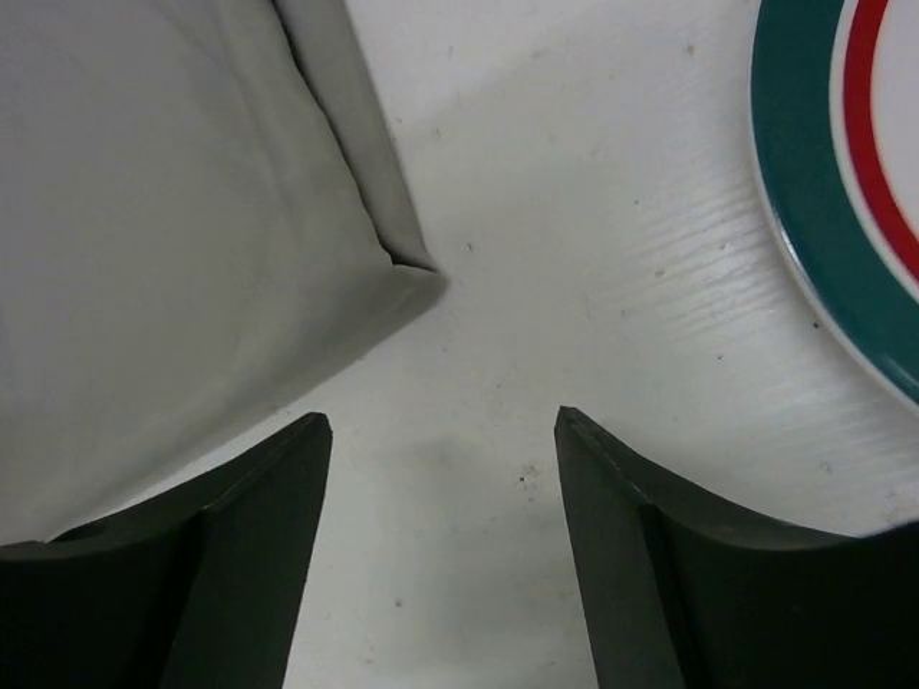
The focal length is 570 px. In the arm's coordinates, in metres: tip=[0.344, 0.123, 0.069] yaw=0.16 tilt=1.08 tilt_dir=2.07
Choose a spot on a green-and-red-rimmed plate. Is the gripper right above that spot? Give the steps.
Green-and-red-rimmed plate: at (834, 78)
Spot straight below the gripper: (510, 419)
Error right in the picture ≈ 0.094 m
Error up in the picture ≈ 0.079 m
Picture right, in the arm's axes = (cos(yaw), sin(yaw)) = (cos(0.16), sin(0.16)) = (0.987, 0.159)
Picture up, in the arm's axes = (-sin(yaw), cos(yaw)) = (-0.159, 0.987)
Move = error right × picture right + error up × picture up = 0.094 × (0.987, 0.159) + 0.079 × (-0.159, 0.987) = (0.080, 0.093) m
New position = tip + move = (0.344, 0.123) + (0.080, 0.093) = (0.424, 0.216) m
Length of the move = √(0.080² + 0.093²) = 0.123 m
Lined up (within 0.02 m)? 0.123 ≥ 0.02, so no
